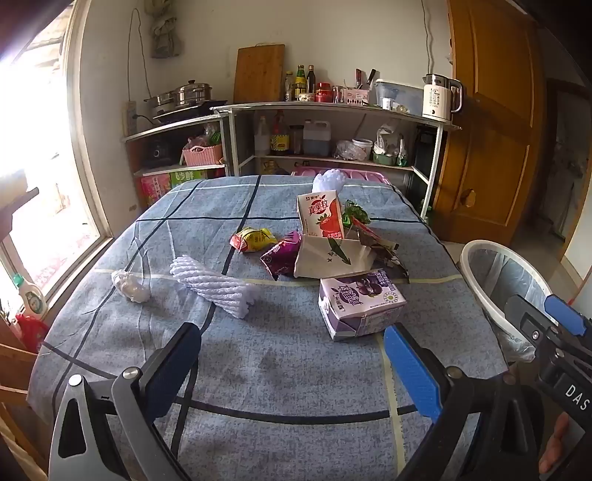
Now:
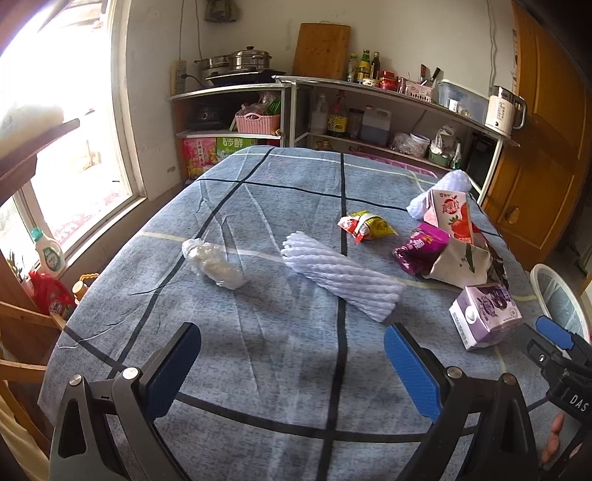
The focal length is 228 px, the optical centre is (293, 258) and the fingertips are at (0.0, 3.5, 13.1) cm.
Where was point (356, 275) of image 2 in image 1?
[210, 282]
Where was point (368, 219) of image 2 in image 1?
[246, 235]
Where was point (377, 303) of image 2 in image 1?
[228, 302]
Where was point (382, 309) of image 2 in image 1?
[232, 307]
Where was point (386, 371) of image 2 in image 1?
[231, 356]
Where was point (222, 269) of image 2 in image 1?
[132, 289]
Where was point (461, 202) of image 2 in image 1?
[330, 200]
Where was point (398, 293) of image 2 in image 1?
[242, 292]
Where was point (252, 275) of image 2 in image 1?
[155, 291]
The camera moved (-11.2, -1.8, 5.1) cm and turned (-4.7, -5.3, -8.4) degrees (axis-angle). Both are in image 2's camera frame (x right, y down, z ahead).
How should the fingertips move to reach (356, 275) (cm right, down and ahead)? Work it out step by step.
In image 1: (210, 282)
Lens distortion: small
Without the rotation = (210, 282) rotated by (4.7, 5.3, 8.4) degrees = (232, 252)
Disparity in x = 232 − 356 = -124 px
Pixels from centre = 232 − 293 = -61 px
Depth = (focal length × move right − pixels from centre × move ahead) / disparity = (228 × (-11.2) − (-61) × 5.1) / (-124) = (-2553.6 − (-311.1)) / (-124) = -2242.5 / (-124) = 18.1 cm
Right of the camera = (x − centre x) × depth / focal length = (356 − 293) × 18.1 / 228 = 5.0 cm
Down from the camera = (y − centre y) × depth / focal length = (275 − 258) × 18.1 / 228 = 1.3 cm
From the fingertips = (right, down, depth) − fingertips = (5.0, 1.3, 18.1) − (0.0, 3.5, 13.1) = (5.0, -2.2, 5.0) cm
Between the fingers? no
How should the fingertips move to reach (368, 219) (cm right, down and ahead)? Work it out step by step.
In image 1: (246, 235)
Lens distortion: small
Without the rotation = (246, 235) rotated by (4.7, 5.3, 8.4) degrees = (272, 211)
Disparity in x = 272 − 368 = -96 px
Pixels from centre = 272 − 293 = -21 px
Depth = (focal length × move right − pixels from centre × move ahead) / disparity = (228 × (-11.2) − (-21) × 5.1) / (-96) = (-2553.6 − (-107.1)) / (-96) = -2446.5 / (-96) = 25.5 cm
Right of the camera ≈ 8.8 cm
Down from the camera ≈ -4.6 cm
From the fingertips = (right, down, depth) − fingertips = (8.8, -4.6, 25.5) − (0.0, 3.5, 13.1) = (8.8, -8.1, 12.4) cm
Between the fingers? no
